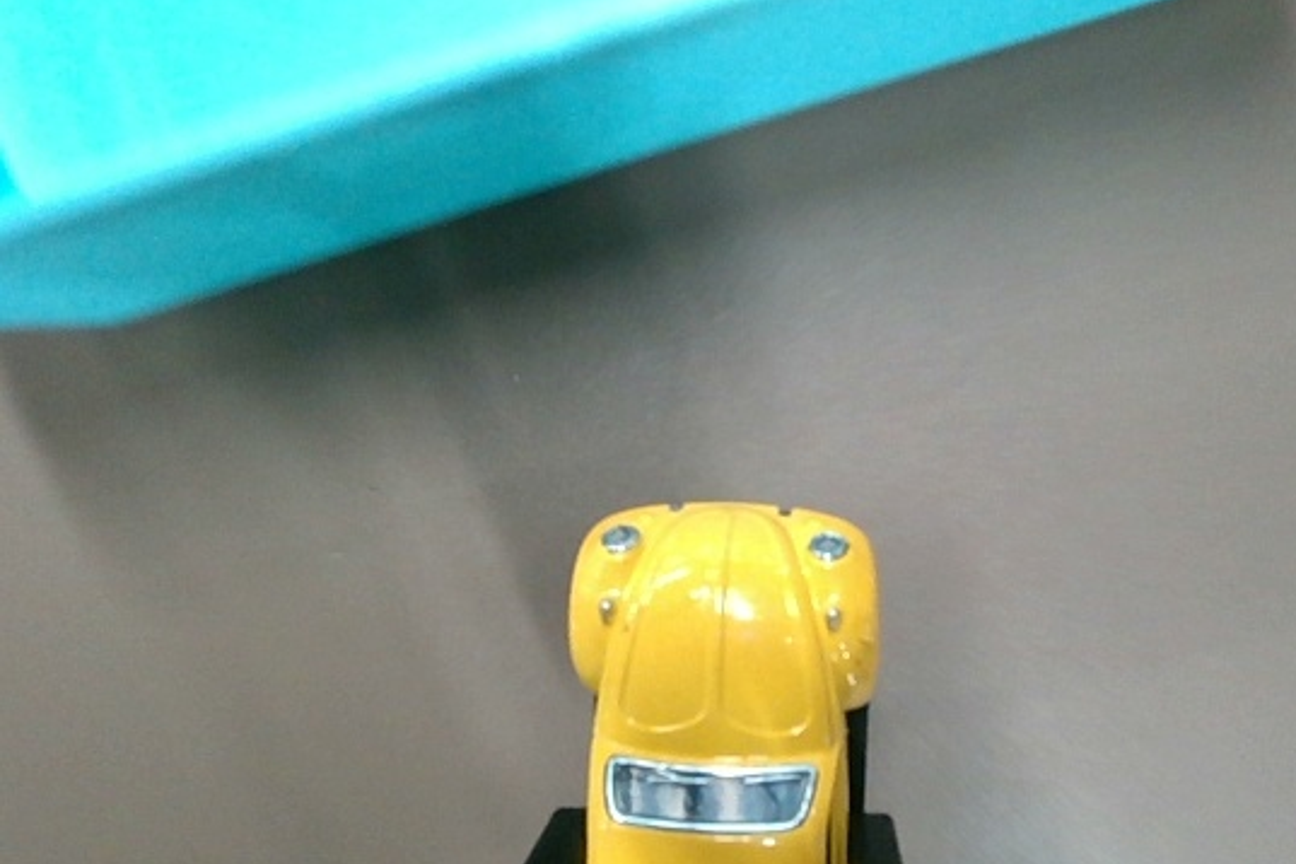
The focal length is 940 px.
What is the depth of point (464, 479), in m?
0.233
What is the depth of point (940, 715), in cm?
24.5
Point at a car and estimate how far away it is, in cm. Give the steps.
Pixel: (720, 619)
Edges: (587, 807), (853, 807)
Size in the image = 853 − 587 = 266 px
Actual size ≈ 4.0 cm
Depth = focal length × actual size / size in the image = 940 × 4.0 / 266 = 14.1 cm
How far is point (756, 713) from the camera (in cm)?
13.4
